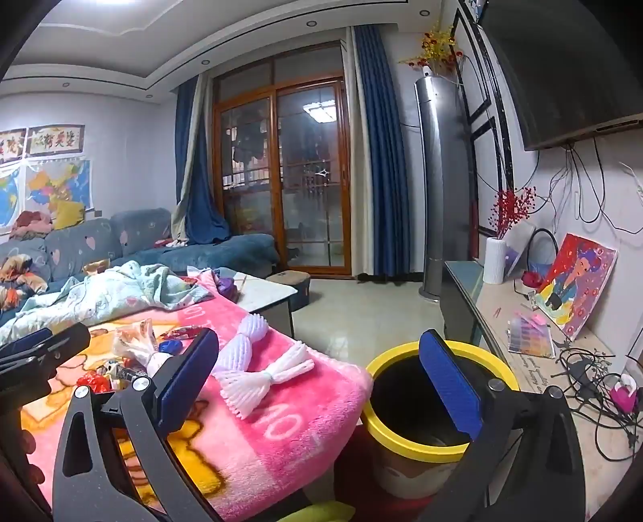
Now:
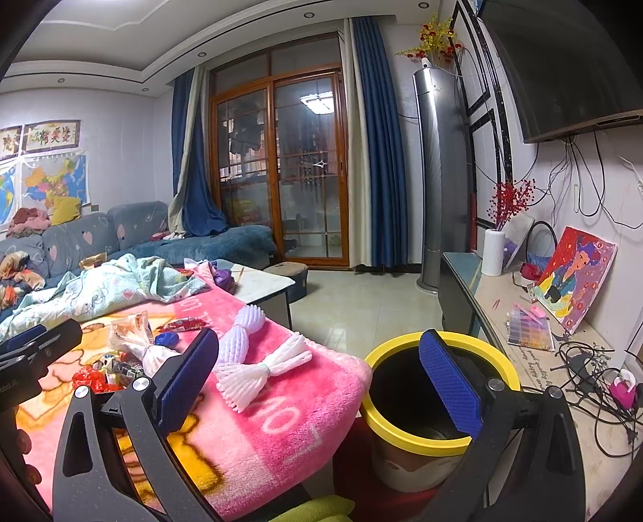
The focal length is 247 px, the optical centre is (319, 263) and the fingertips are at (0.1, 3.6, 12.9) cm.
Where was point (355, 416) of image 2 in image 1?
[356, 423]
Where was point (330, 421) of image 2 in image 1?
[331, 428]
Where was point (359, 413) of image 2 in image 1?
[360, 420]
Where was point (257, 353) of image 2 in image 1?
[260, 361]
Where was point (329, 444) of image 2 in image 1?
[330, 450]
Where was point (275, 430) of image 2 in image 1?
[278, 436]
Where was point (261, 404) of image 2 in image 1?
[263, 411]
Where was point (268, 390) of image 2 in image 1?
[271, 398]
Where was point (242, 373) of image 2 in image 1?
[245, 381]
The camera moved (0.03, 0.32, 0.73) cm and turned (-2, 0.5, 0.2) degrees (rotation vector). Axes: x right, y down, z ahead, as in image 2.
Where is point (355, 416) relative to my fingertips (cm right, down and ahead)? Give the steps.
Match in image 1: (356, 423)
Lens distortion: too large to triangulate
Depth by eye: about 27.0 cm
Right of the camera: about 4.6 cm
Down from the camera: about 19.5 cm
From the fingertips = (right, down, depth) - fingertips = (4.6, 19.5, 27.0) - (0.1, 3.6, 12.9) = (4.5, 15.9, 14.1) cm
Between the fingers? no
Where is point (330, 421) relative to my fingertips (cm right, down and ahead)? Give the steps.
Match in image 1: (331, 428)
Lens distortion: too large to triangulate
Depth by eye: about 23.8 cm
Right of the camera: about 1.2 cm
Down from the camera: about 17.8 cm
From the fingertips = (right, down, depth) - fingertips = (1.2, 17.8, 23.8) - (0.1, 3.6, 12.9) = (1.1, 14.2, 10.9) cm
Between the fingers? no
